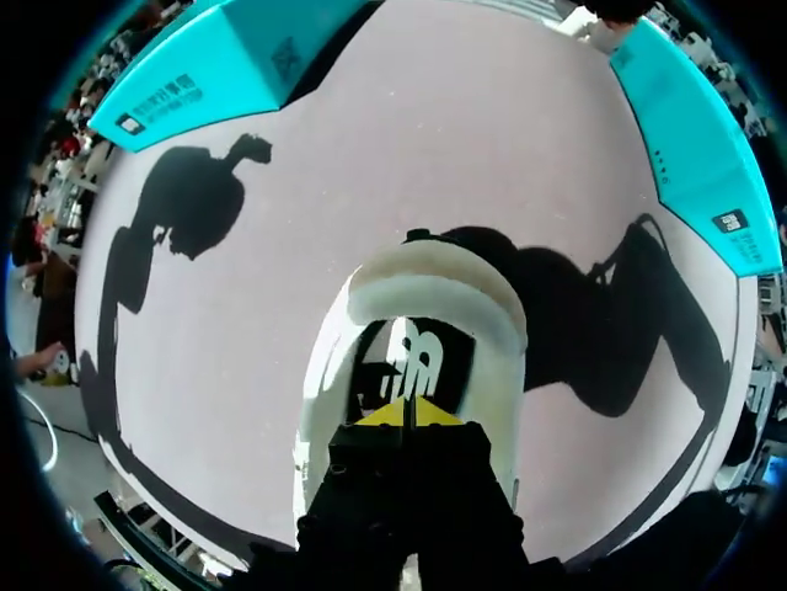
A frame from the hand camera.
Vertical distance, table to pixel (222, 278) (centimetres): 0.0
